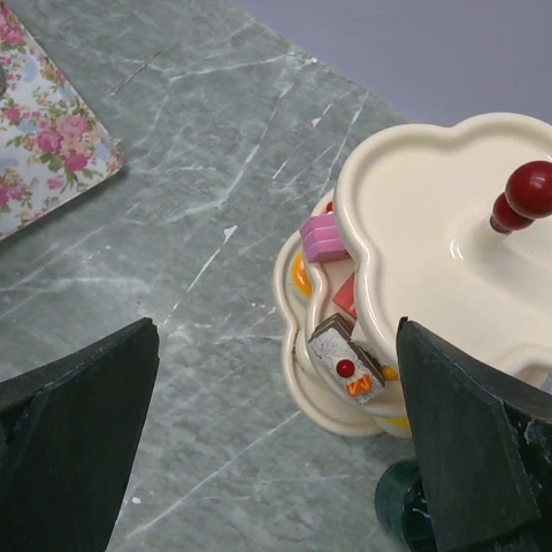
1. where's the red knob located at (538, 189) relative to the fingertips? xyz in centimeters, axes x forward, y right, z up
[7.5, 12.8, 6.0]
2. Describe the small cake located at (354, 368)'s position with the gripper's fingertips as the reference point: three values x, y, z in centimeters, camera axes x forward, y right, z up.
[18.4, 5.1, -5.2]
